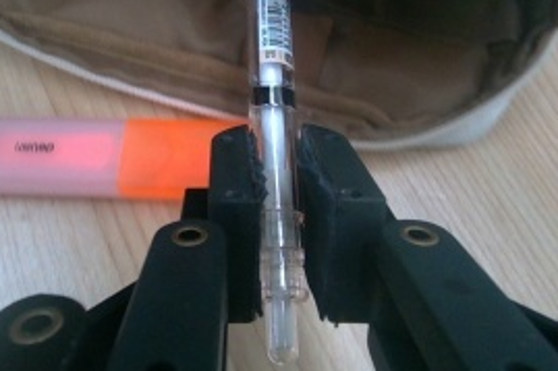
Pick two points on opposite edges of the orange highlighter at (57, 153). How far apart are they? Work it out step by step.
Actual span ≈ 2.3 cm
Opposite edges: (57, 195), (58, 120)
Apparent span = sqrt((58 - 57)^2 + (195 - 120)^2) = 75 px
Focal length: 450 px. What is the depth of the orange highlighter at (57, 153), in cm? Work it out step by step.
Depth = focal length * actual span / apparent span = 450 * 2.3 / 75 = 13.8 cm
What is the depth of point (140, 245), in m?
0.137
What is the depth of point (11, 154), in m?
0.135
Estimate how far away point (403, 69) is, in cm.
14.4
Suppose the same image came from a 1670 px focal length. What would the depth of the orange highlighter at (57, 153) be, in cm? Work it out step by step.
Depth = focal length * actual span / apparent span = 1670 * 2.3 / 75 = 51.2 cm
